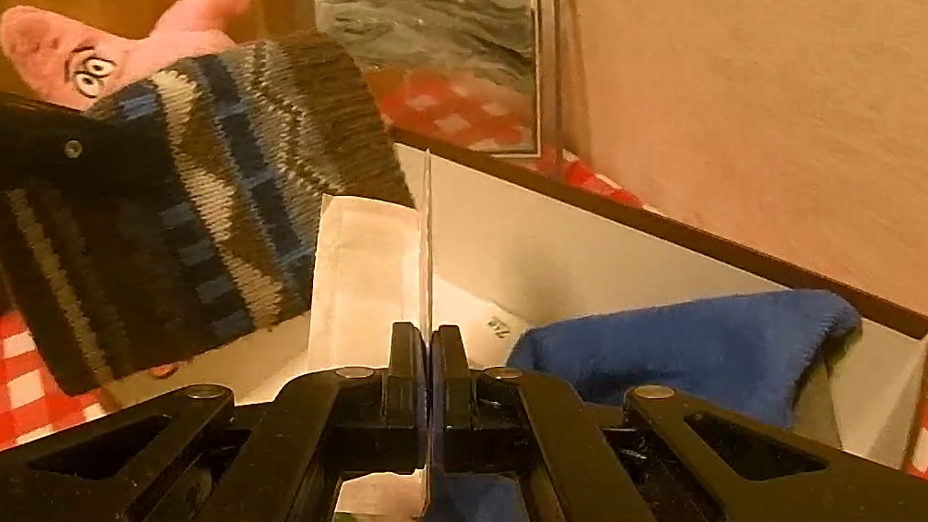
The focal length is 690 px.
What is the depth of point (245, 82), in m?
0.221
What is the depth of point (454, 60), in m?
0.550
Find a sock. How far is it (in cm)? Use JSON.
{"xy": [119, 285], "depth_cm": 19.3}
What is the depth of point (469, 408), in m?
0.097
